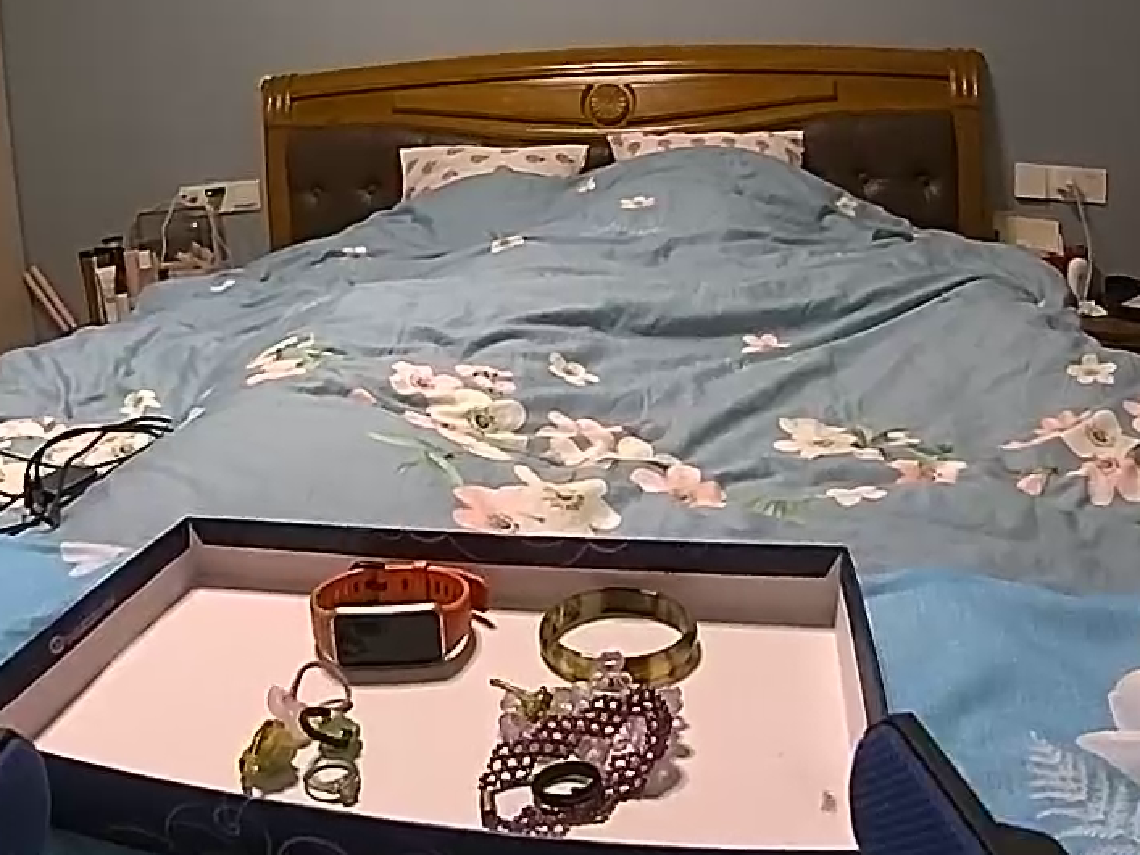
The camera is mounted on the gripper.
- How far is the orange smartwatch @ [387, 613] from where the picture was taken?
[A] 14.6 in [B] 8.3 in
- [A] 14.6 in
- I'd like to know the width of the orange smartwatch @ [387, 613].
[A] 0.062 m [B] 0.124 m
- [A] 0.062 m
